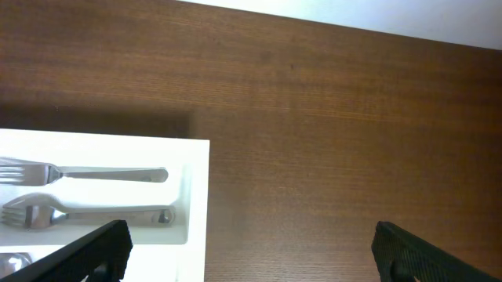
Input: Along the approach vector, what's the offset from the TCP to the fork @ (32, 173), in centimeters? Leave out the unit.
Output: 18
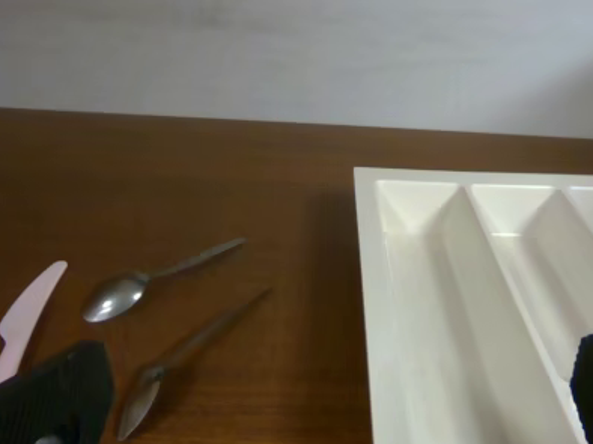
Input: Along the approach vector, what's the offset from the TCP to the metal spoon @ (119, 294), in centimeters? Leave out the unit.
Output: 19
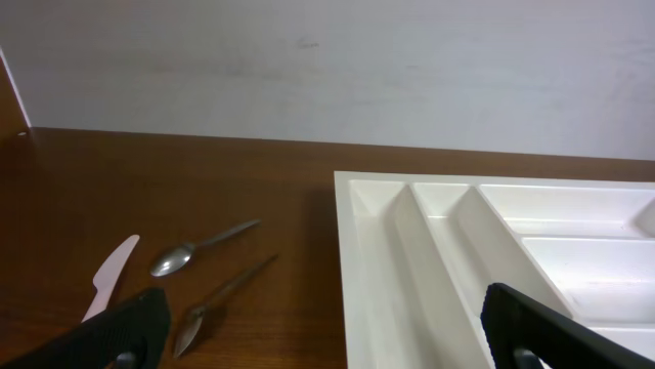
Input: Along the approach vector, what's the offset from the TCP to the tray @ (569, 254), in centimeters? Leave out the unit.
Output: 22
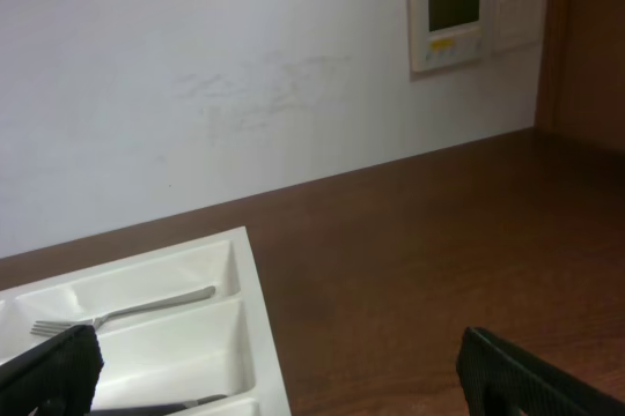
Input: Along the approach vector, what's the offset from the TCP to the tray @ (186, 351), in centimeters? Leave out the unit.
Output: 18
